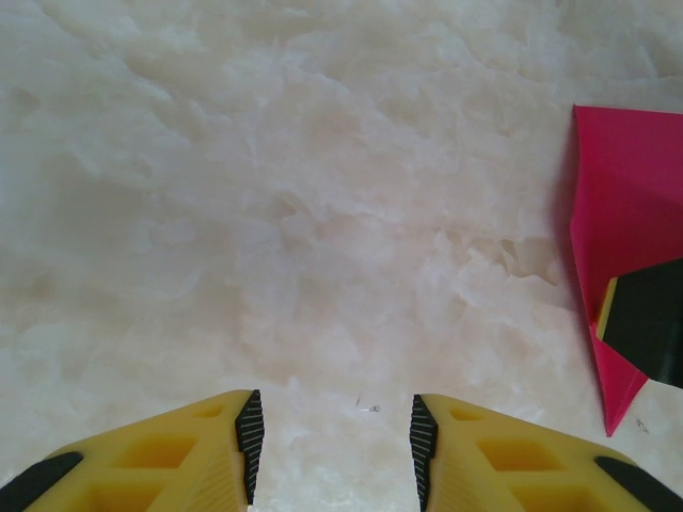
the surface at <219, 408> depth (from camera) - 81 mm.
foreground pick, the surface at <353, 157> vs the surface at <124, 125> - The surface at <124, 125>.
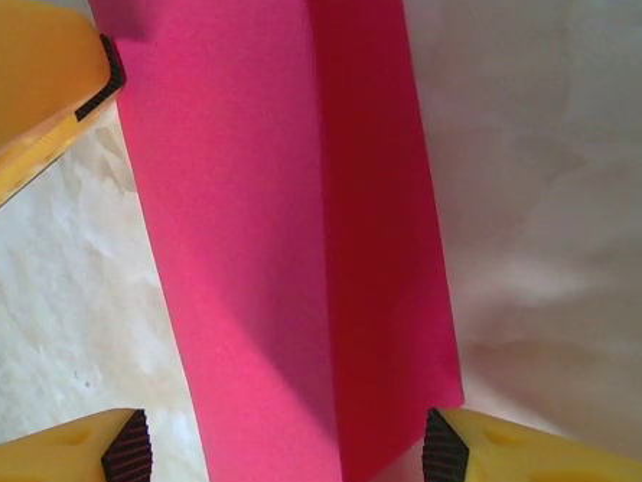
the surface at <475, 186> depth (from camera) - 94 mm.
